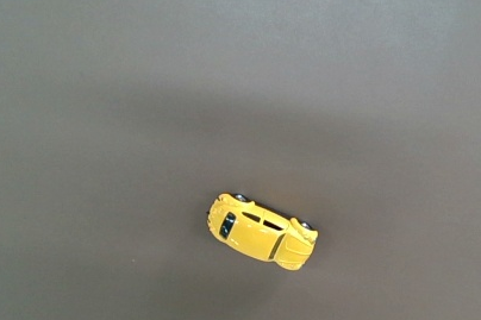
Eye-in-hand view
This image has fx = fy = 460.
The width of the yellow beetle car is 0.045m.
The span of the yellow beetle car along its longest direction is 0.103m.
